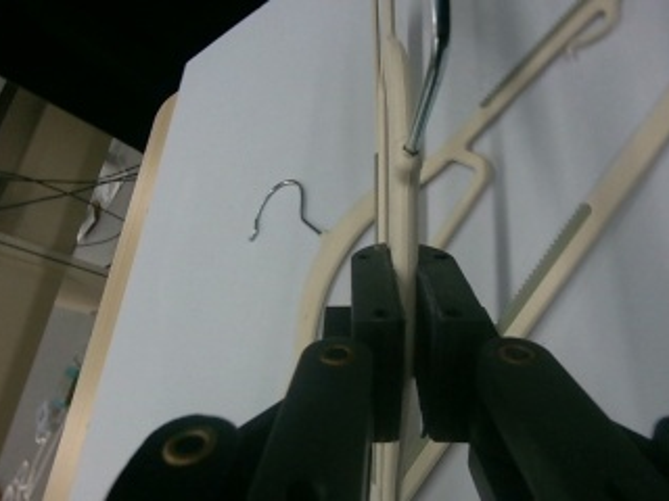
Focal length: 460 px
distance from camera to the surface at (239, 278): 0.317 meters
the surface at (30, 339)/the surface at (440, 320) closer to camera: the surface at (440, 320)
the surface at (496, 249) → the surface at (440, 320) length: 0.134 meters
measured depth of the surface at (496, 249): 0.200 meters
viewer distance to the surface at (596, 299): 0.166 meters
